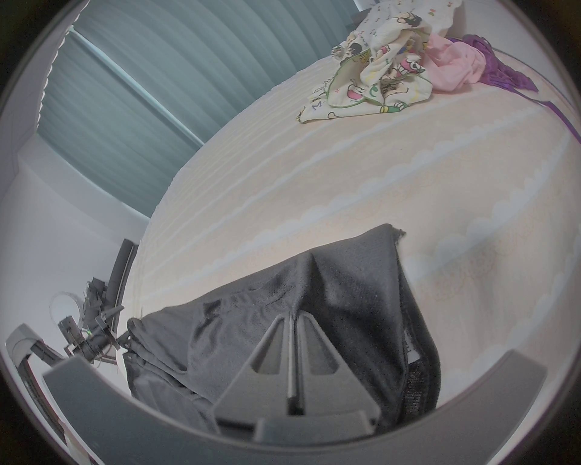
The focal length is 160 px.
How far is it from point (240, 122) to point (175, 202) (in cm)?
46.2

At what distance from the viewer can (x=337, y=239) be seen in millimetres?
122

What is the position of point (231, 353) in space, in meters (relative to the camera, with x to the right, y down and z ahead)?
(-0.048, 0.099, 0.105)

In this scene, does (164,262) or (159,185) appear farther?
(159,185)

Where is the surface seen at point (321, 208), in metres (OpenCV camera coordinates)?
(0.029, -0.023, 0.144)

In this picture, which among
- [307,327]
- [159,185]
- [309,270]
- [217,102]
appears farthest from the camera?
[159,185]

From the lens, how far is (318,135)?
20.6cm

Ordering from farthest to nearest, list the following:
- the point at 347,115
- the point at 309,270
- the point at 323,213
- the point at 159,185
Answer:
the point at 159,185 → the point at 347,115 → the point at 323,213 → the point at 309,270

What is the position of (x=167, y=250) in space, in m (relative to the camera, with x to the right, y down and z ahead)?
(-0.323, 0.045, 0.349)

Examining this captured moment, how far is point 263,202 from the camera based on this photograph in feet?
0.65

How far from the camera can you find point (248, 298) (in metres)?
0.13

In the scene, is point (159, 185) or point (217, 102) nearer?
point (217, 102)

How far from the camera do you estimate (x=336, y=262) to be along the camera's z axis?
0.345ft

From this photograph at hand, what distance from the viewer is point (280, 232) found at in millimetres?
158

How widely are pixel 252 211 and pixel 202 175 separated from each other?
406mm

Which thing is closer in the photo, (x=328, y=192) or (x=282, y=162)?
(x=328, y=192)

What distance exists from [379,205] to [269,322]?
4.92 inches

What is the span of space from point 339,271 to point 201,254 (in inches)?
8.65

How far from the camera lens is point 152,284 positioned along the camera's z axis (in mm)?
329

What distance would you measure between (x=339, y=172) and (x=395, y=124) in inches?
3.87

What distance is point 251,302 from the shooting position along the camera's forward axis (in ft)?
0.41

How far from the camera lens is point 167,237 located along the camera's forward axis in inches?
15.98

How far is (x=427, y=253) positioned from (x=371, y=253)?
40mm
